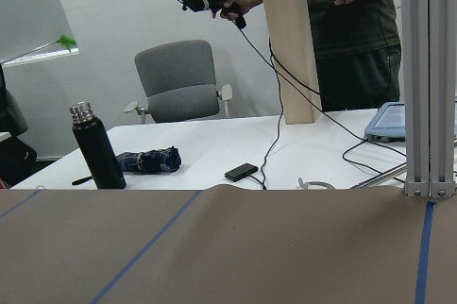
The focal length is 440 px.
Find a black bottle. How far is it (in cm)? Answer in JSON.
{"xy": [89, 129], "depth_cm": 103.3}
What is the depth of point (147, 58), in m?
2.437
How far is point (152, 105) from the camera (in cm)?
249.0
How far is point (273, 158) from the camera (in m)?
1.126
